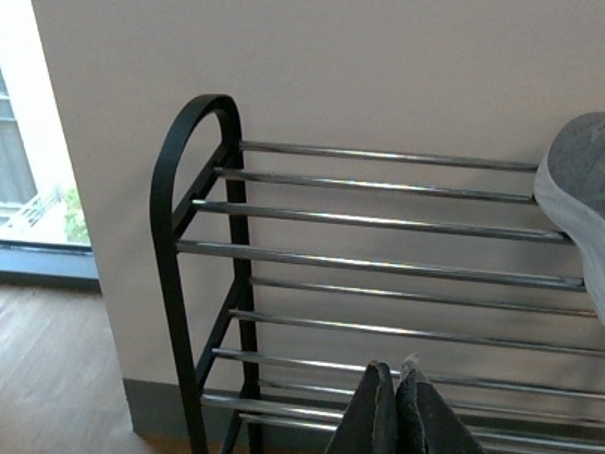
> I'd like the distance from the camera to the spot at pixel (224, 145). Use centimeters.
Its depth is about 54.8 cm.
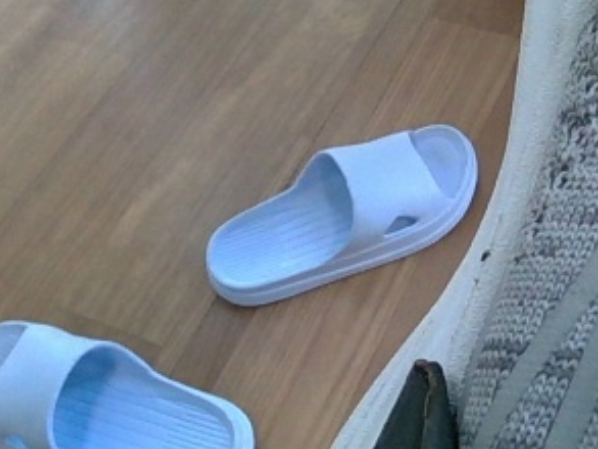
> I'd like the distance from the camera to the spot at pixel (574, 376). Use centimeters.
Its depth is about 7.3 cm.
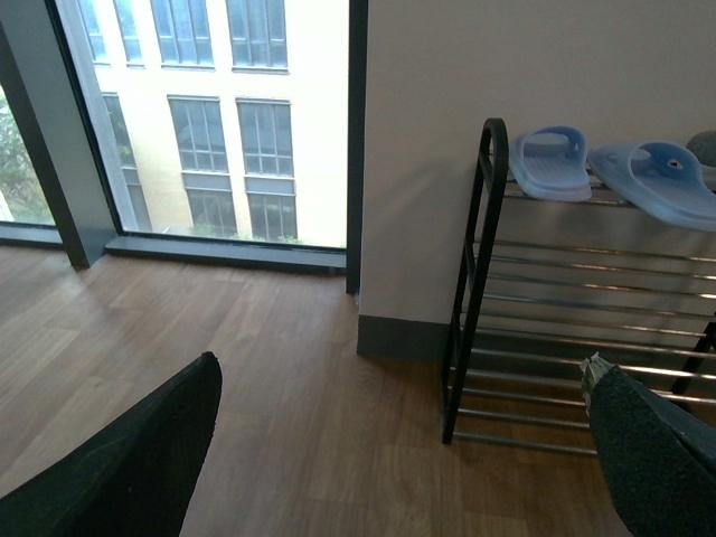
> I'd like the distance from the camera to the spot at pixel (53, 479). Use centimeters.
Its depth is about 6.3 cm.
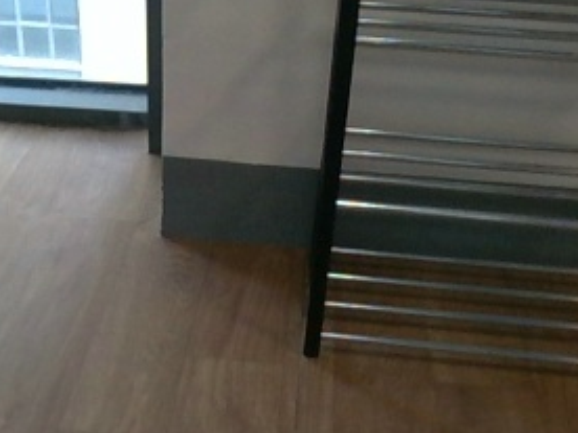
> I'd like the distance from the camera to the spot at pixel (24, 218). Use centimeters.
Its depth is about 112.6 cm.
